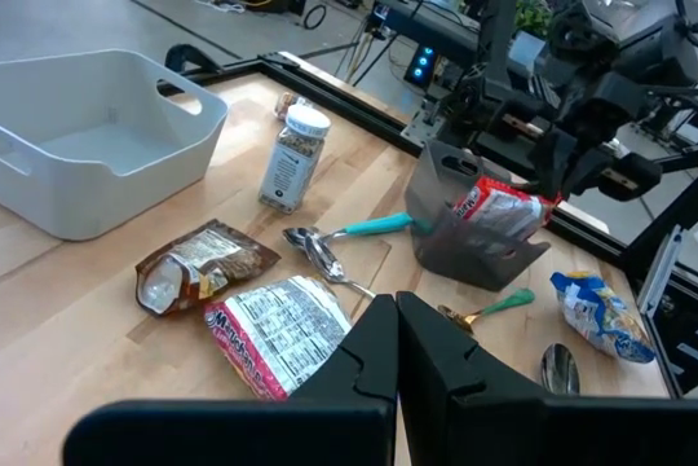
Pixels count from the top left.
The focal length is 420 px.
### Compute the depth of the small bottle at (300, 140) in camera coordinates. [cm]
41.1 cm

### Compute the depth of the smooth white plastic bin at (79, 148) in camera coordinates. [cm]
40.9 cm

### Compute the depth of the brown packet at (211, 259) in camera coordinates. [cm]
35.0 cm

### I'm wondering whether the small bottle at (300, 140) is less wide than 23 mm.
no

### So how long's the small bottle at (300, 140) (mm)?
113 mm

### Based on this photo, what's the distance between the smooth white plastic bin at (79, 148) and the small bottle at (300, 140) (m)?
0.218 m

